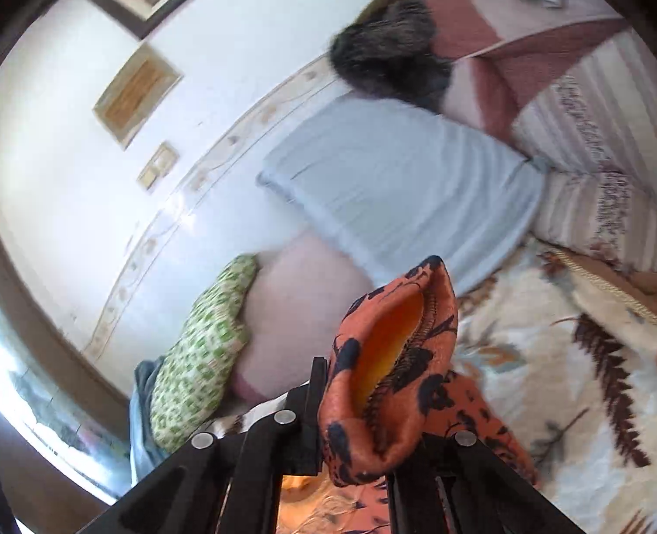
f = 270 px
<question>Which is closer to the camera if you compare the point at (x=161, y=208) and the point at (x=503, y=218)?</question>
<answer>The point at (x=503, y=218) sits closer.</answer>
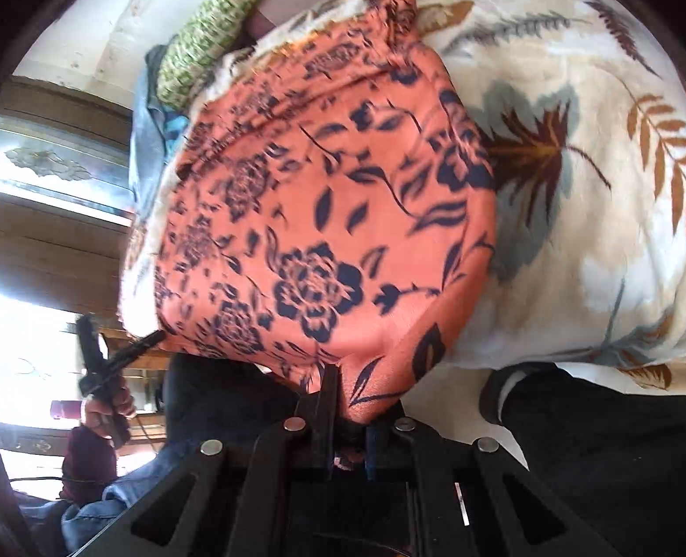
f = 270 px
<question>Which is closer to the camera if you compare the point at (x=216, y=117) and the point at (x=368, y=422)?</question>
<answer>The point at (x=368, y=422) sits closer.</answer>
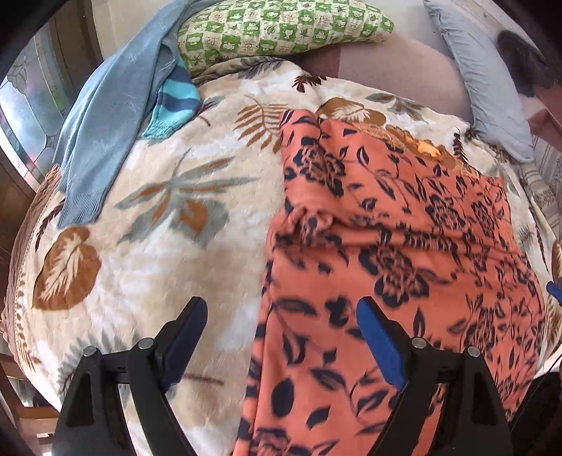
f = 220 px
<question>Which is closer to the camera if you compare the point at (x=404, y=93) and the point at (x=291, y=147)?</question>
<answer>The point at (x=291, y=147) sits closer.</answer>
